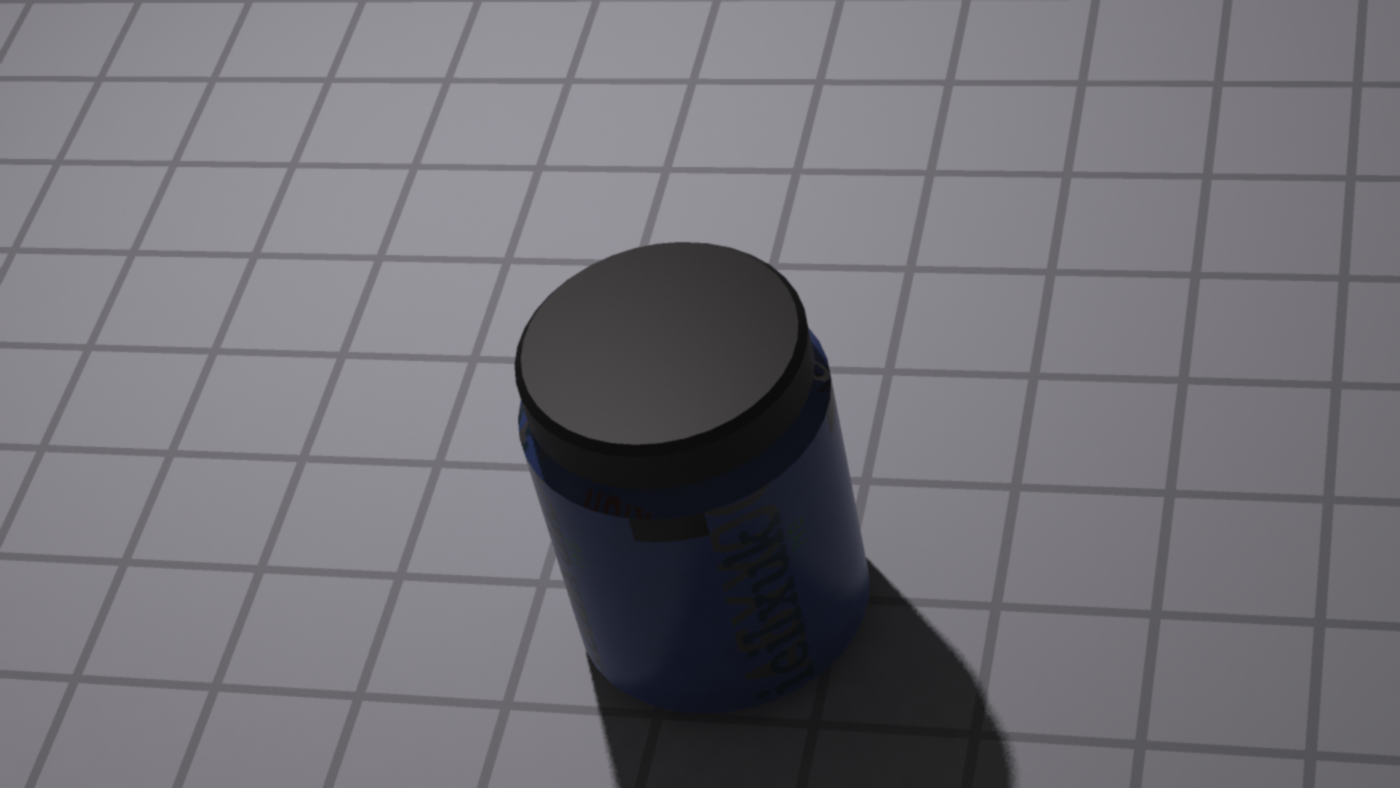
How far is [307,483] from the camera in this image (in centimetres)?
79.3

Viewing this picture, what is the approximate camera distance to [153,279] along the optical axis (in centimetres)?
86.2

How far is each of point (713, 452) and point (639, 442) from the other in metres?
0.017

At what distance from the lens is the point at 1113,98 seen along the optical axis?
2.777 ft

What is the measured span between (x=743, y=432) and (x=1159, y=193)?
0.218 m

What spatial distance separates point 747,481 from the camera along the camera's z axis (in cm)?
65.6

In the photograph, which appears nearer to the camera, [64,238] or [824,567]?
[824,567]

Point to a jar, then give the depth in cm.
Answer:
(693, 476), 65.0 cm

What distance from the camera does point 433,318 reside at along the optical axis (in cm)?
83.0

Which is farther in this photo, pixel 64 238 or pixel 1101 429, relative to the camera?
pixel 64 238

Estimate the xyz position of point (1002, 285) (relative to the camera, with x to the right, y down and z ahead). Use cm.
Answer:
(8.4, -3.0, 80.1)

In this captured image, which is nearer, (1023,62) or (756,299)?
(756,299)

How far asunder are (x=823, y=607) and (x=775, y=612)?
0.016 meters

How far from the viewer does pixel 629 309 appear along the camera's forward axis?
67.5cm

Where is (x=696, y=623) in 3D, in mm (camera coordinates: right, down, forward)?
(-1, 54, 682)

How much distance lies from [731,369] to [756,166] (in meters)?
0.206

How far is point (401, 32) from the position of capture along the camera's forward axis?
0.924m

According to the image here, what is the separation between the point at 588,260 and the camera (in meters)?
0.836
